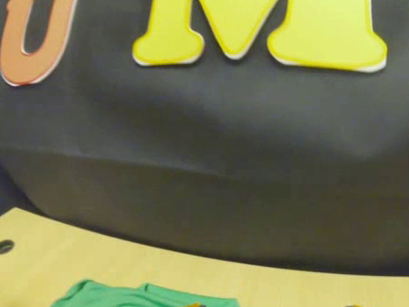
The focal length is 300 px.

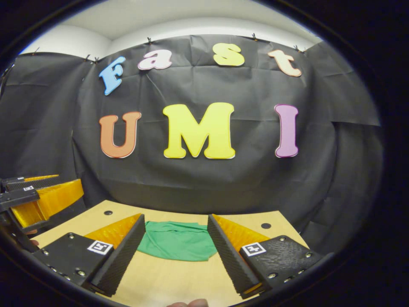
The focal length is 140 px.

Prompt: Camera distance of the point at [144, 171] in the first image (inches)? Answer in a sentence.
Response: The range from the camera to the point at [144, 171] in the first image is 18.2 inches.

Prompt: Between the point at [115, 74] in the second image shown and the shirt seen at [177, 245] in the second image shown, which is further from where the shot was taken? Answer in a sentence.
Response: Of the pair the shirt seen at [177, 245] in the second image shown and the point at [115, 74] in the second image shown, the one farther out is the point at [115, 74] in the second image shown.

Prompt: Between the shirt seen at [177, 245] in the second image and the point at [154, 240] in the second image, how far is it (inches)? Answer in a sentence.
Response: Taking depth into account, the point at [154, 240] in the second image and the shirt seen at [177, 245] in the second image are 3.7 inches apart.

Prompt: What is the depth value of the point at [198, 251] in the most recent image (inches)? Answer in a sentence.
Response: The scene depth at the point at [198, 251] in the most recent image is 14.7 inches.

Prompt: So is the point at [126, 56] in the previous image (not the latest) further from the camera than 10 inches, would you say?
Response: yes

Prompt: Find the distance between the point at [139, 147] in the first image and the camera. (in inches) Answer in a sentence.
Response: From the lens, the point at [139, 147] in the first image is about 17.8 inches away.

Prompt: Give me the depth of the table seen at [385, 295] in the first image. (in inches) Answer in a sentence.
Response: The camera's distance to the table seen at [385, 295] in the first image comes out to 12.9 inches.

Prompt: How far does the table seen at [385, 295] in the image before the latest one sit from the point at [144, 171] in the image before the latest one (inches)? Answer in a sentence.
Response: The direct distance between the point at [144, 171] in the image before the latest one and the table seen at [385, 295] in the image before the latest one works out to 17.2 inches.

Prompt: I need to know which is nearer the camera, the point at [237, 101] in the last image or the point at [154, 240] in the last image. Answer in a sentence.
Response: From the camera's viewpoint, the closer of the point at [237, 101] in the last image and the point at [154, 240] in the last image is the point at [154, 240] in the last image.

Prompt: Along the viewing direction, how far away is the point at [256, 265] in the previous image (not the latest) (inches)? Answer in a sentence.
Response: The camera's distance to the point at [256, 265] in the previous image (not the latest) comes out to 17.6 inches.

